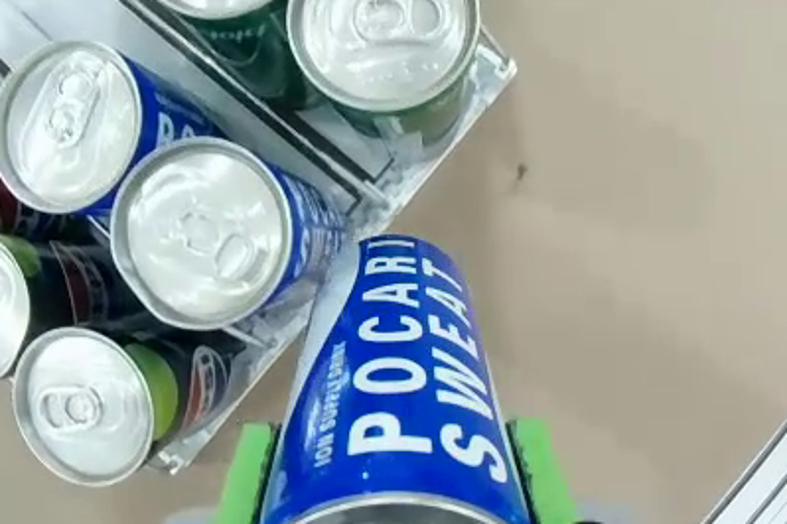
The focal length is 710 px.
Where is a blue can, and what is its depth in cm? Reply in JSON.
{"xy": [391, 497], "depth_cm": 9.7}
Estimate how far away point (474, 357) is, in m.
0.150
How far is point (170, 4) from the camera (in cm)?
18.8
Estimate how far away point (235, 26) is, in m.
0.197
